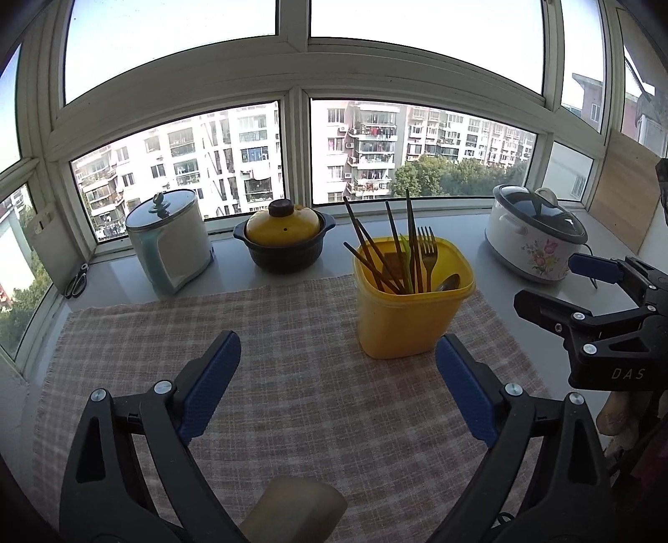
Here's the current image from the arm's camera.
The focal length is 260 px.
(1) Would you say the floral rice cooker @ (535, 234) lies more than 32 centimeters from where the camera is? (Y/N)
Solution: Y
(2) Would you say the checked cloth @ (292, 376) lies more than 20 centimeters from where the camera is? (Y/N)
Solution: Y
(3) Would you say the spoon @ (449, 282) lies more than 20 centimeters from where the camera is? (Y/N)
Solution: Y
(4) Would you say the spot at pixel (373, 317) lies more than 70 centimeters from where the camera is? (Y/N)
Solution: N
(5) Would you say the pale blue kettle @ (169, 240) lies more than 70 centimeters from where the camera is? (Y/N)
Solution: N
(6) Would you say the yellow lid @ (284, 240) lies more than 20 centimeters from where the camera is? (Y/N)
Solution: Y
